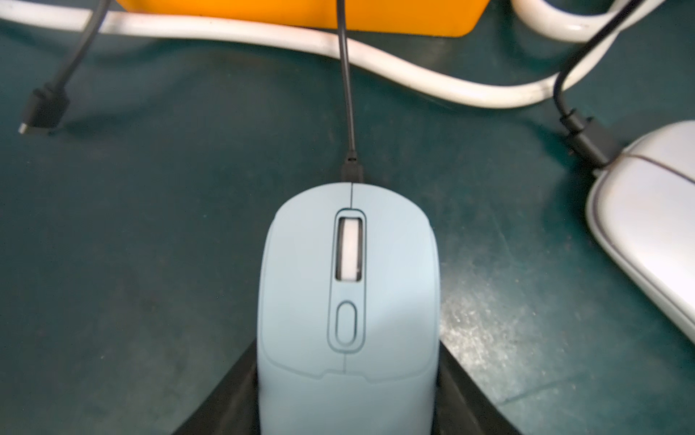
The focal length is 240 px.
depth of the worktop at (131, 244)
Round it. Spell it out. Eleven centimetres
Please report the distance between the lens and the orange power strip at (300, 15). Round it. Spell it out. Ten centimetres
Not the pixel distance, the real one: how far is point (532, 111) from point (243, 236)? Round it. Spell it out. Thirteen centimetres
